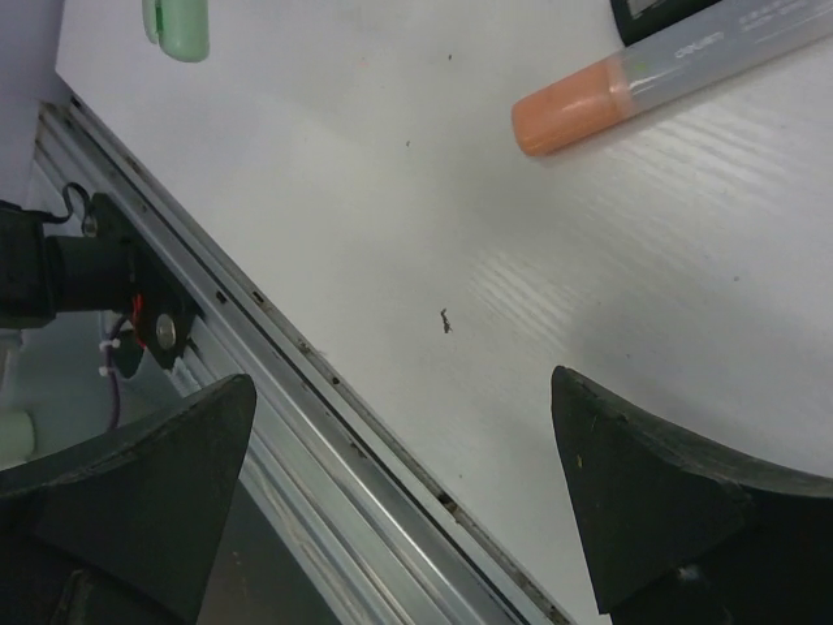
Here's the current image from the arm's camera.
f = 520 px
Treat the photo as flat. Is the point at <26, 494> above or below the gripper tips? below
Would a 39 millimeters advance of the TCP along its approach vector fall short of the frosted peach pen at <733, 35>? yes
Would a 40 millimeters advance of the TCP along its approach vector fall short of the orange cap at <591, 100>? yes
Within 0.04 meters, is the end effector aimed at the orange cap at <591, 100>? no
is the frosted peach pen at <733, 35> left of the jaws no
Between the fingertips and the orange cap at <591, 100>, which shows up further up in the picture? the orange cap at <591, 100>
